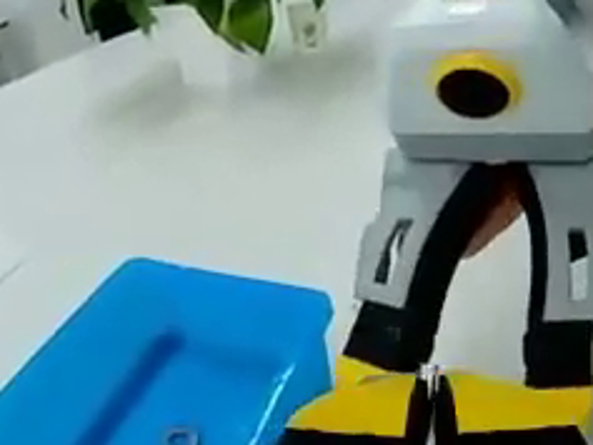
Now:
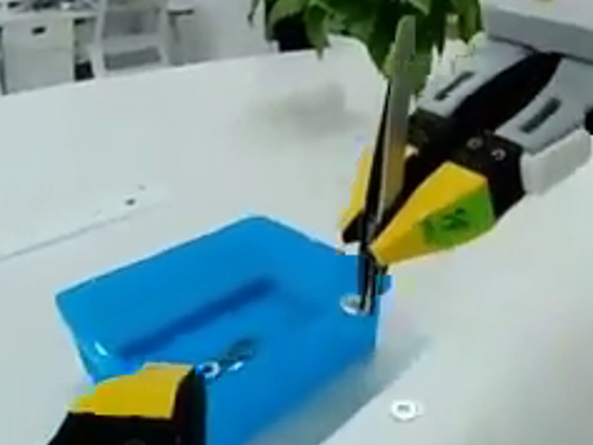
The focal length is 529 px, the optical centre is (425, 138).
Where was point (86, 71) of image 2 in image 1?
out of view
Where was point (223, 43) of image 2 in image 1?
[43, 47]
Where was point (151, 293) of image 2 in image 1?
[44, 409]
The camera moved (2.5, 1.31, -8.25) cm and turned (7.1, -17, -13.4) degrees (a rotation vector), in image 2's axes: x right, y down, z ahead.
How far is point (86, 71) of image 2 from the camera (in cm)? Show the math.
In image 1: out of view, so can't triangulate
Estimated depth ≈ 246.1 cm
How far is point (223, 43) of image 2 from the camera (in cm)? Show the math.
In image 1: (43, 47)
Lens distortion: too large to triangulate
Estimated depth ≈ 307.8 cm
